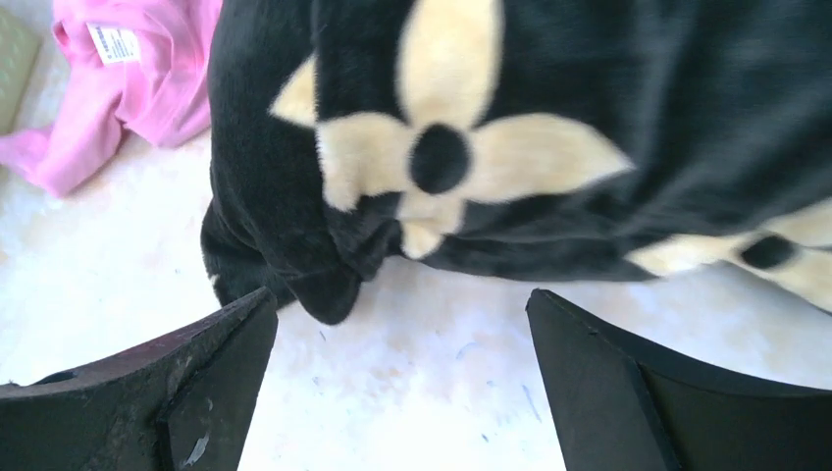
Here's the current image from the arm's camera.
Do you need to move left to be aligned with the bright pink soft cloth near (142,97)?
yes

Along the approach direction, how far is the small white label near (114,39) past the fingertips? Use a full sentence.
Projected onto the approach axis, the distance from the fingertips to the small white label near (114,39) comes to 242 millimetres.

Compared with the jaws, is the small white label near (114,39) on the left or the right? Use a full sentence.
With respect to the fingers, the small white label near (114,39) is located on the left.

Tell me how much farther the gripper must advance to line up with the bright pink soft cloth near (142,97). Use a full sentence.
To be level with the bright pink soft cloth near (142,97), the gripper must still advance 217 millimetres.

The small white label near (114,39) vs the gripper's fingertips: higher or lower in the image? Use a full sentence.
The small white label near (114,39) is higher in the image.

